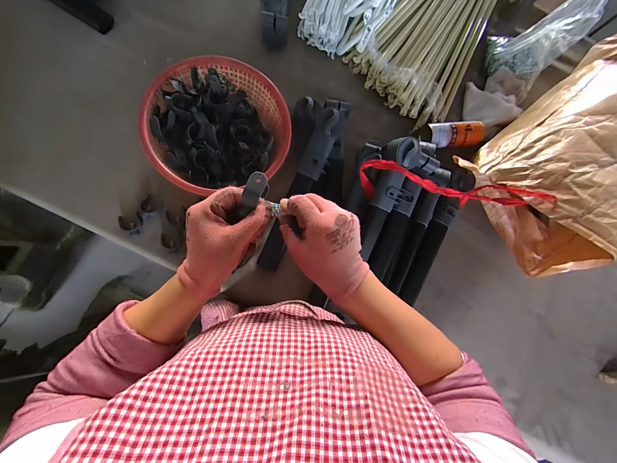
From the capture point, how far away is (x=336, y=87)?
0.73 m

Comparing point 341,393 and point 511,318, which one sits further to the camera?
point 511,318

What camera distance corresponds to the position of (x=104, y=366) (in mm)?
272

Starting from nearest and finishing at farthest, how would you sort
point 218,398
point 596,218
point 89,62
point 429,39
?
1. point 218,398
2. point 596,218
3. point 89,62
4. point 429,39

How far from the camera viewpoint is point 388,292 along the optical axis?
0.33 m

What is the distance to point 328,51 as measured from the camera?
718 mm

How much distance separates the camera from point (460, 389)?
0.945ft

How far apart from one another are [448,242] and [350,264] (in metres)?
0.50

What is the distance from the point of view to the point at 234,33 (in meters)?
0.70

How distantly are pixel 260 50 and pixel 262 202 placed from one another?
622 millimetres

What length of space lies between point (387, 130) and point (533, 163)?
0.34 meters

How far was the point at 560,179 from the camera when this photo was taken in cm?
54.8

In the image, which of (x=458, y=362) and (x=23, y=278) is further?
(x=23, y=278)

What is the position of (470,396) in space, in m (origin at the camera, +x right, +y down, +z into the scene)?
(0.173, 0.176, 0.280)

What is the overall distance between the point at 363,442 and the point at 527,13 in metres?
1.20

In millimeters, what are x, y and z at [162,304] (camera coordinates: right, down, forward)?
(-159, 79, 288)

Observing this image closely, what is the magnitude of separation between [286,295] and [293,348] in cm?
38.2

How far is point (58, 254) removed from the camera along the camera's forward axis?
3.727 feet

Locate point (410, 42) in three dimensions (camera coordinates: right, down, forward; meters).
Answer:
(0.279, -0.518, 0.721)

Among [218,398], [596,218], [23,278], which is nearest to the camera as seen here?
[218,398]

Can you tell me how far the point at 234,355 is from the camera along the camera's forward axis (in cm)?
22.8

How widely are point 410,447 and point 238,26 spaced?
2.957ft

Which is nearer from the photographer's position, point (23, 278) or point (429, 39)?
point (429, 39)
